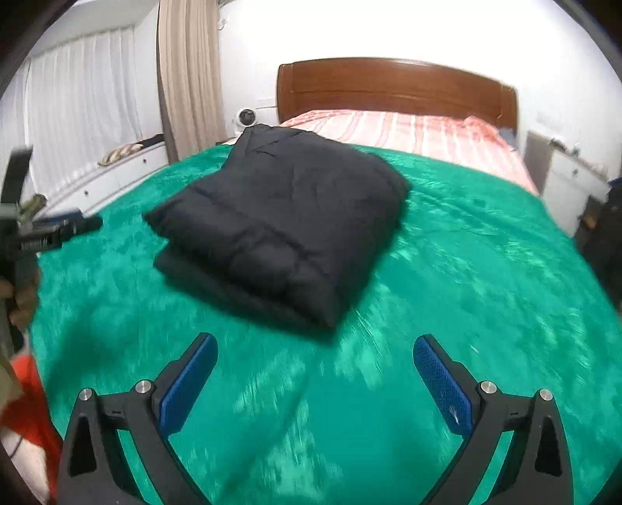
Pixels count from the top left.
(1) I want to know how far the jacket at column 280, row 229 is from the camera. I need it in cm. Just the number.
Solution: 21.7
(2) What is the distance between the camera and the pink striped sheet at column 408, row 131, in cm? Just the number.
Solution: 107.3
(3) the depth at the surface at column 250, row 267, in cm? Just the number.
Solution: 21.0
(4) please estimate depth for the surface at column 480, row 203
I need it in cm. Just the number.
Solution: 47.2
